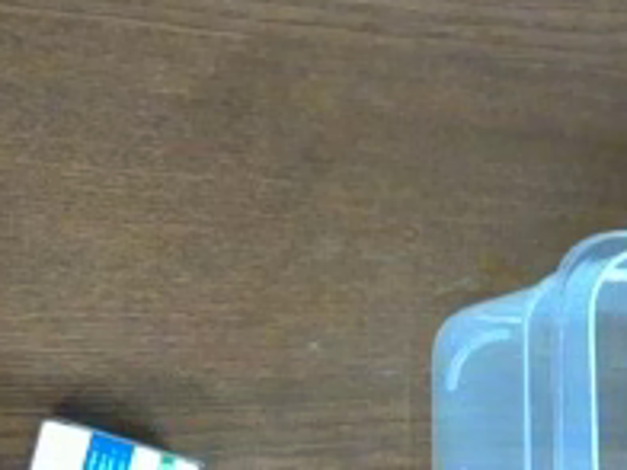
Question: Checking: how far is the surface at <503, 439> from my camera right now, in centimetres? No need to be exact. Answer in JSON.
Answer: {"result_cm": 33}

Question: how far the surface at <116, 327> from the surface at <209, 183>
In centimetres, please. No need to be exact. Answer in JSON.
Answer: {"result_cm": 6}

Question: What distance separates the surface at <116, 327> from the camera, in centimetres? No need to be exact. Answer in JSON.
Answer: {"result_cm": 35}

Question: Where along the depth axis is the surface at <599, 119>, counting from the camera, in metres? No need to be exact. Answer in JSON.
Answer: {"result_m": 0.42}

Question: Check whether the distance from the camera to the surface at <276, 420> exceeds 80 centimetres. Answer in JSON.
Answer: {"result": false}

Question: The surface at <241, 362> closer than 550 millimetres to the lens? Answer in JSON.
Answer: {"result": true}

